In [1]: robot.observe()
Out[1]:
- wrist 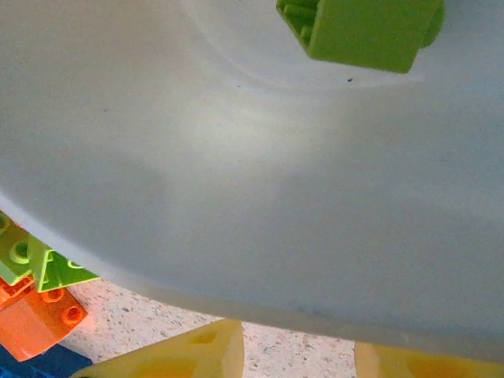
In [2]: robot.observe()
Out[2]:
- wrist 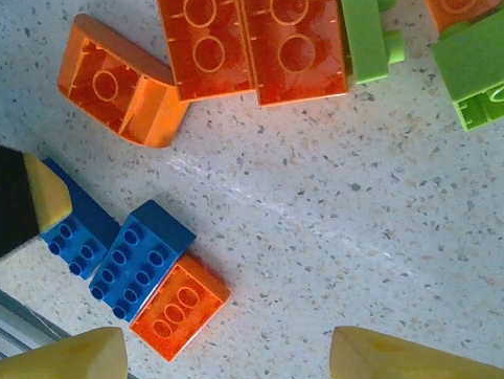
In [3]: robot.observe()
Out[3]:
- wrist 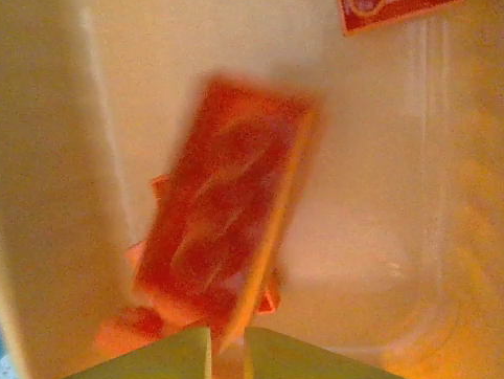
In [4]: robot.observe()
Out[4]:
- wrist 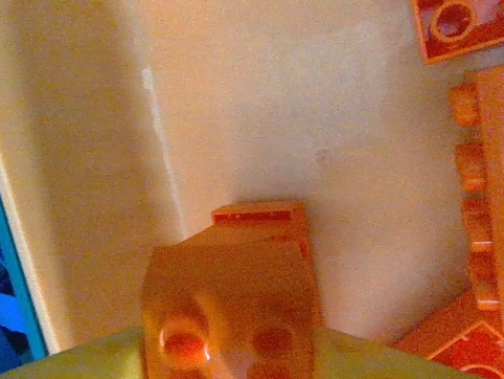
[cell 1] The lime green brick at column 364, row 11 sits 7.3 centimeters from the gripper's fingertips.
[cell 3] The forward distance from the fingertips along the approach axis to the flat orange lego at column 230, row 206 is 4.4 centimeters.
